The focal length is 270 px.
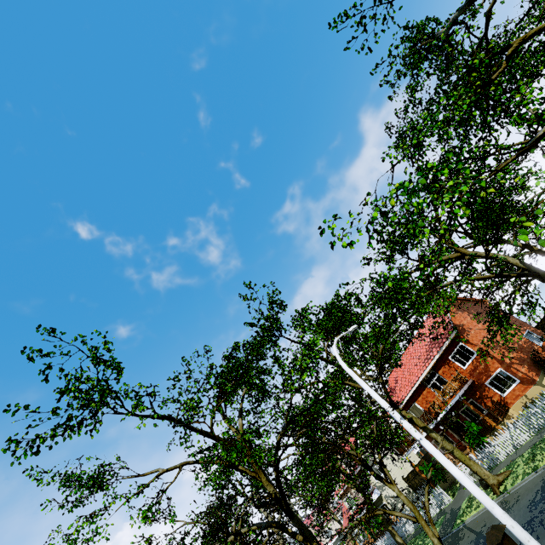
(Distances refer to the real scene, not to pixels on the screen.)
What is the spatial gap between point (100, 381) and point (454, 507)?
24.8m

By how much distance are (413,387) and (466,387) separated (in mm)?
5284

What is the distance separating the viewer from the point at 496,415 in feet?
67.5

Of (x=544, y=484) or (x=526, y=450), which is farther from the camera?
(x=526, y=450)

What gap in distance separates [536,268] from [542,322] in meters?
23.1

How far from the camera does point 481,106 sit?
8.91 meters

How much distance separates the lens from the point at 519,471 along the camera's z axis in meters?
14.5

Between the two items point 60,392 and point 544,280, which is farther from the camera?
point 544,280

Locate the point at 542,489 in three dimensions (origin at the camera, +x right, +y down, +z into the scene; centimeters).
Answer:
(1134, 912, 1146)

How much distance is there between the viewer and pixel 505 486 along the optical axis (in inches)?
575

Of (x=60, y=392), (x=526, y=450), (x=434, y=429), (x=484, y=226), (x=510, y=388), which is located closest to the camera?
(x=60, y=392)

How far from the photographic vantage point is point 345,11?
905cm

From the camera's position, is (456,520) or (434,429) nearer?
(456,520)

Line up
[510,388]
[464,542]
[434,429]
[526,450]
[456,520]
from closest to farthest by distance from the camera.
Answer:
[464,542] < [526,450] < [456,520] < [510,388] < [434,429]

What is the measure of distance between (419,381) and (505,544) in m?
25.1

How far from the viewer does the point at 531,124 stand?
8211mm

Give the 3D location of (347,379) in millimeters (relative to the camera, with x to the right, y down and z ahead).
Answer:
(6110, 8763, 22344)

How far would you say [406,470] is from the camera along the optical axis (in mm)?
33531

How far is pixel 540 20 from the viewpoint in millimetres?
14414

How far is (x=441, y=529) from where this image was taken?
60.8ft

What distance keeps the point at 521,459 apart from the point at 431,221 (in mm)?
18523

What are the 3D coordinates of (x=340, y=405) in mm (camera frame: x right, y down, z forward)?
(3162, 6224, 12727)

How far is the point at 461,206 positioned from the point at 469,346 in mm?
22693
